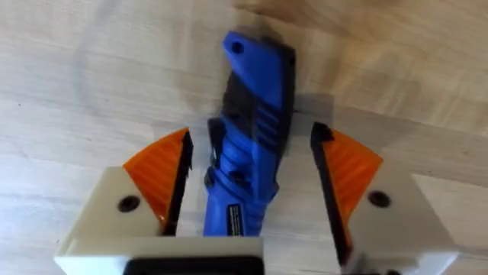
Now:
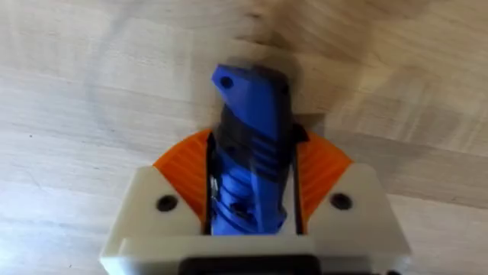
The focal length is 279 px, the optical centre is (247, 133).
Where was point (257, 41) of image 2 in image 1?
[257, 11]
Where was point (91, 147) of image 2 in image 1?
[83, 117]
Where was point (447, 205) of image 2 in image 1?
[425, 176]
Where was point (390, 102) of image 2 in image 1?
[379, 77]
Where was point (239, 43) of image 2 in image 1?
[239, 12]
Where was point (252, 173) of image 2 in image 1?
[253, 142]
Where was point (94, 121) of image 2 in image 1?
[88, 90]
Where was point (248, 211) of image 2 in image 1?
[246, 179]
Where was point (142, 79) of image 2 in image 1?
[139, 47]
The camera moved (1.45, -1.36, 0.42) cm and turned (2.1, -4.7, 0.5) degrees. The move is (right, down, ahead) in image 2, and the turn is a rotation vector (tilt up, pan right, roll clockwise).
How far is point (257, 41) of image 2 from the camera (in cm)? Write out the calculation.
In image 1: (257, 11)
Lens distortion: small
Corrected for the turn = (257, 11) rotated by (-2.1, 4.7, -0.5) degrees = (279, 22)
Parallax in x = 279 - 257 = 22 px
Pixels from centre = 279 - 247 = 32 px
Depth = (focal length × move right - pixels from centre × move ahead) / parallax = (279 × 1.45 - 32 × 0.42) / 22 = (404.55 - 13.44) / 22 = 391.11 / 22 = 17.8 cm
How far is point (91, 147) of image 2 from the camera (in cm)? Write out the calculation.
In image 1: (83, 117)
Lens distortion: small
Corrected for the turn = (83, 117) rotated by (-2.1, 4.7, -0.5) degrees = (113, 129)
Parallax in x = 113 - 91 = 22 px
Pixels from centre = 113 - 247 = -134 px
Depth = (focal length × move right - pixels from centre × move ahead) / parallax = (279 × 1.45 - (-134) × 0.42) / 22 = (404.55 - (-56.28)) / 22 = 460.83 / 22 = 20.9 cm
